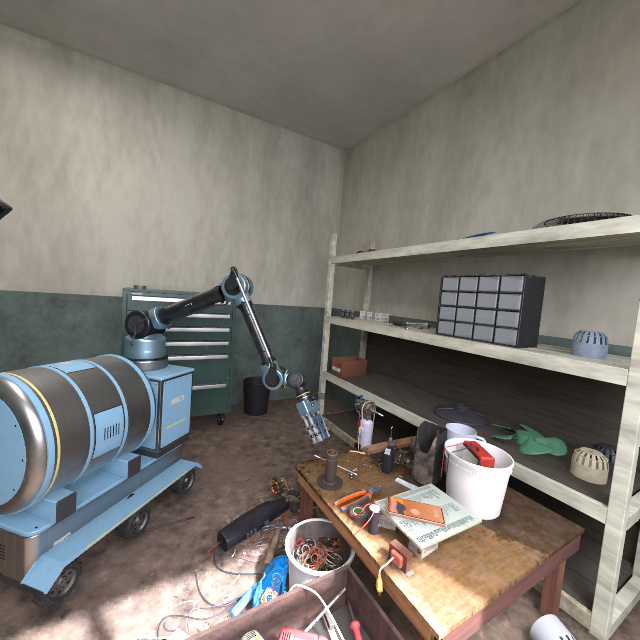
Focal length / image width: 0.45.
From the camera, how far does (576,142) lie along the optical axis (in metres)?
1.418

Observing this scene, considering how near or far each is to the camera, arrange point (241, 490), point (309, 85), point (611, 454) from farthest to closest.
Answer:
point (309, 85) > point (241, 490) > point (611, 454)

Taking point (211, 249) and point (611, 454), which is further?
point (211, 249)

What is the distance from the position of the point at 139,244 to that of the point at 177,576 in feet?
6.692

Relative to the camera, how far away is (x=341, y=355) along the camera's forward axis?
9.851 feet

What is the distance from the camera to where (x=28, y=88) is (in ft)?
6.186

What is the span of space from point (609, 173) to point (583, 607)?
1.637 m

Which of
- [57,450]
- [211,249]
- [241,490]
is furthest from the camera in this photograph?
[211,249]

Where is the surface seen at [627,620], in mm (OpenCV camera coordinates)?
(1036, 1012, 1040)

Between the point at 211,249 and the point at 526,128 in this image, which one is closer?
the point at 526,128

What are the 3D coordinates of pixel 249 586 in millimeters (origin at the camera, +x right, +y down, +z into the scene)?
(-242, 915, 1060)

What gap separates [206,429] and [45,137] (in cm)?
215.7

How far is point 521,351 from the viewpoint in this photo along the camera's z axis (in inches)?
46.67

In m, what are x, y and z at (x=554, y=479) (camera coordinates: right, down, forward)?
(0.839, 0.571, 1.105)

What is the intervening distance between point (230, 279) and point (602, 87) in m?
1.817

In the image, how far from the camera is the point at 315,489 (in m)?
1.089

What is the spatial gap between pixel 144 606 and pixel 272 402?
189.7cm

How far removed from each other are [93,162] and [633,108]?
2923 millimetres

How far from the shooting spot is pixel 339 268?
10.103 feet

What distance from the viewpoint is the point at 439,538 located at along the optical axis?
822 mm

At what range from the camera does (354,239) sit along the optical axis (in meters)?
2.875

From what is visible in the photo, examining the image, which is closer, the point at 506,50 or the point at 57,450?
the point at 57,450

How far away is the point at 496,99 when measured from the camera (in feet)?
5.730
